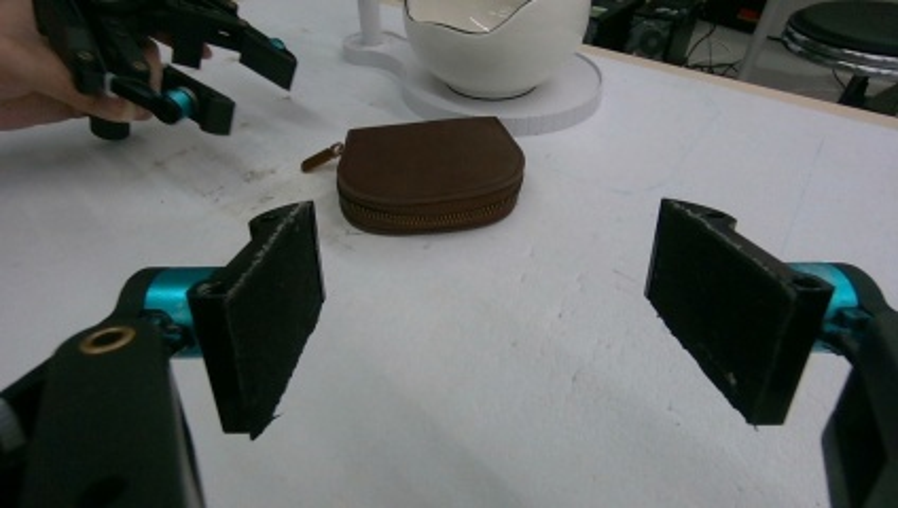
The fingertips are 9cm off the tabletop.
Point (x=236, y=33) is 7cm above the tabletop.
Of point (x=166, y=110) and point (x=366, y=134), point (x=366, y=134) is lower.
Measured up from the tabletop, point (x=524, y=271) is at 0cm.
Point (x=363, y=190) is 3cm above the tabletop.
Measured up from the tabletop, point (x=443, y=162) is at 3cm.
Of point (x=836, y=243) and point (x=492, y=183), point (x=836, y=243) is lower.
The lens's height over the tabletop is 17cm.
